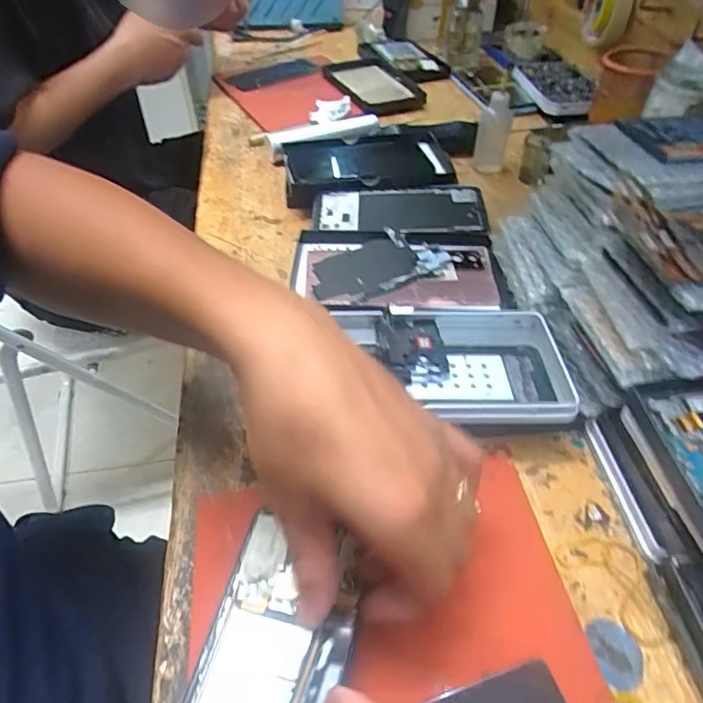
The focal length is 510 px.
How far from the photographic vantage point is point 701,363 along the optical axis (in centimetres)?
26.9

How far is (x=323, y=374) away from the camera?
212mm

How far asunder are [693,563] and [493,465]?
0.11m

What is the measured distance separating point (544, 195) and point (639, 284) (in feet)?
0.43

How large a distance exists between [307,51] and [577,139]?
64.6 cm

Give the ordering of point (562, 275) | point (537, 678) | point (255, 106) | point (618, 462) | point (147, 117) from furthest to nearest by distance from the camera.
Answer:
1. point (147, 117)
2. point (255, 106)
3. point (562, 275)
4. point (618, 462)
5. point (537, 678)

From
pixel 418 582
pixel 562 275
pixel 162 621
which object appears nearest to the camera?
pixel 418 582

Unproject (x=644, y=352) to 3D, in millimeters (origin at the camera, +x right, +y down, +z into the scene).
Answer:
(171, 1, 298)

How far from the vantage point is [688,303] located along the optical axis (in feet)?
0.84

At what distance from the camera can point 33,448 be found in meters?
0.85

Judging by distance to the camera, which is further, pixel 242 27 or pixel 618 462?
pixel 242 27

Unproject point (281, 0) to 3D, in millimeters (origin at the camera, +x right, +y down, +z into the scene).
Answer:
(-124, -620, 902)

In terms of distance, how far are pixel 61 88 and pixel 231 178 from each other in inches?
8.20

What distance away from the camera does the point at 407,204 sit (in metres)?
0.51

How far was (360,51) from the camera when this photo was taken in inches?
32.51

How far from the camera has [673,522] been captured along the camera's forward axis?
28.0 cm

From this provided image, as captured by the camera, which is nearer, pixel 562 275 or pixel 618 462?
pixel 618 462

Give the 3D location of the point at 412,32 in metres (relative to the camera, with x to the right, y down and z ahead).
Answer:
(0.109, -0.572, 0.916)

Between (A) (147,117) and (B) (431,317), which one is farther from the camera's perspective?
(A) (147,117)

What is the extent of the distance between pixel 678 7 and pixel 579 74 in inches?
4.93

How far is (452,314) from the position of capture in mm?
397

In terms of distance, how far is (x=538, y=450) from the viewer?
34.8 centimetres

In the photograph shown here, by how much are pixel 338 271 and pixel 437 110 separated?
361 millimetres
